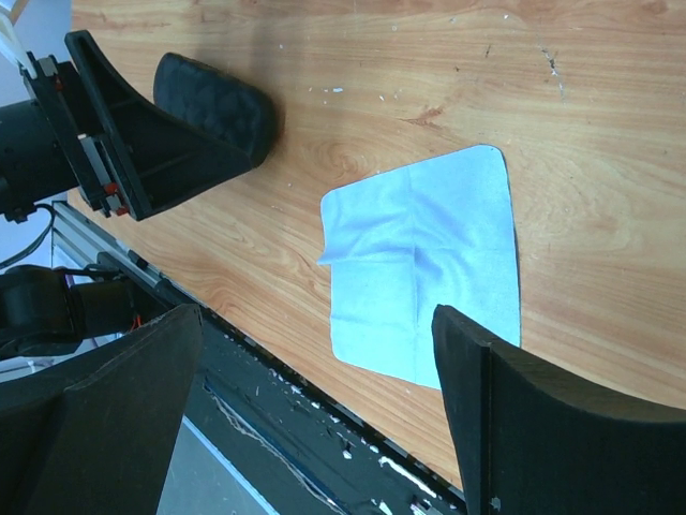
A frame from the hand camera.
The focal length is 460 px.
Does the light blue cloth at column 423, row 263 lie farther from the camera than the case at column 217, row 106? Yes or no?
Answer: No
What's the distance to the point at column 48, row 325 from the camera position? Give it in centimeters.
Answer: 43.4cm
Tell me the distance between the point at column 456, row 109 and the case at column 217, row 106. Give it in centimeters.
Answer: 19.4cm
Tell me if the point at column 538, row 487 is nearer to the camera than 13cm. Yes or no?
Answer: Yes
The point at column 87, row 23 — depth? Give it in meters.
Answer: 0.578m
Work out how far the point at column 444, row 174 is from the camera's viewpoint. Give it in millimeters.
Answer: 260mm
